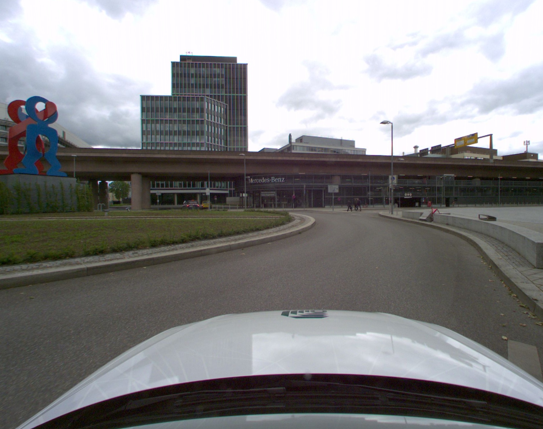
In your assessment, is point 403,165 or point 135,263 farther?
point 403,165

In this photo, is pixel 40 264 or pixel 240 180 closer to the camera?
pixel 40 264

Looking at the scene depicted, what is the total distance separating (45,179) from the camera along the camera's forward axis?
62.5 feet

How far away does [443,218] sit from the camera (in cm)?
1461

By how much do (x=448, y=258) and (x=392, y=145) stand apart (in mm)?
19278

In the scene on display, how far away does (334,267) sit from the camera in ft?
20.7

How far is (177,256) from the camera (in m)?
7.21

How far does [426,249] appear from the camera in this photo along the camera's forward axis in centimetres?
816

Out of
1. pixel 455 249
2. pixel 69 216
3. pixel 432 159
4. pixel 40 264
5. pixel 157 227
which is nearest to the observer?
pixel 40 264

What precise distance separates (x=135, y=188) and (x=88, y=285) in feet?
202

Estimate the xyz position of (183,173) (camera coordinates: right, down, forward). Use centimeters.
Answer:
(-1850, -890, 6248)

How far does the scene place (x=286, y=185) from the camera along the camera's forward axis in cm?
5896

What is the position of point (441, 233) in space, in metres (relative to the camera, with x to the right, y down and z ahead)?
(7.65, 0.86, 11.79)

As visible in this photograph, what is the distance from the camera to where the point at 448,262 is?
6.51 m

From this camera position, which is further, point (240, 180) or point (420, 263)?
point (240, 180)

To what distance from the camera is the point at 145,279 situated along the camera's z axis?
5775mm

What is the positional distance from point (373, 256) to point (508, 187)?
8146cm

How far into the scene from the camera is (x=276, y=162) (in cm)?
6229

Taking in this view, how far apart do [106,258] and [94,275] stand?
1277 millimetres

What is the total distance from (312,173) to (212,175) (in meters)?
23.2

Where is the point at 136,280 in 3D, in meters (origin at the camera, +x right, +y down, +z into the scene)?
(-2.50, 1.22, 5.65)

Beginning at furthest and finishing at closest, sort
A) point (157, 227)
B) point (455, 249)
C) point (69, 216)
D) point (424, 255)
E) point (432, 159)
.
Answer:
point (432, 159)
point (69, 216)
point (157, 227)
point (455, 249)
point (424, 255)

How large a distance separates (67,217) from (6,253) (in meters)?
10.6
